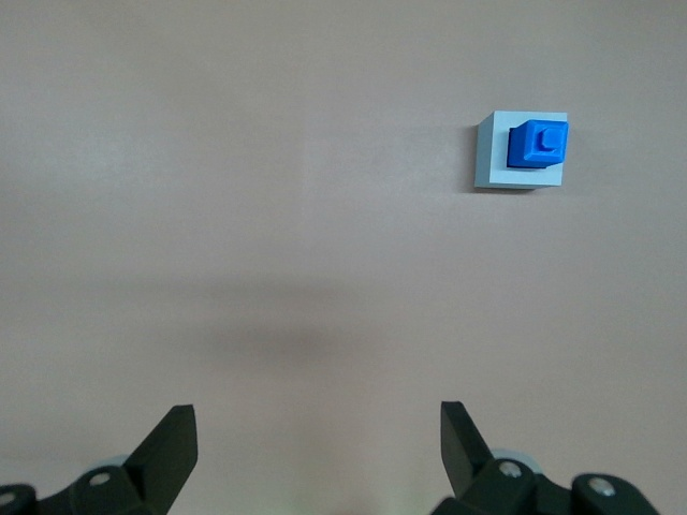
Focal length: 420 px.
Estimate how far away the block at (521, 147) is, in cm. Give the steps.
Physical size ≈ 9.5 cm
Edge pixels: (519, 188), (523, 111)
Size in the image = √((523 − 519)² + (188 − 111)²) = 77 px
Depth = focal length × physical size / size in the image = 420 × 9.5 / 77 = 51.8 cm
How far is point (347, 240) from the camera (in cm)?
62.4
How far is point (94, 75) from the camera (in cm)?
62.0
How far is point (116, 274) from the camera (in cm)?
64.9
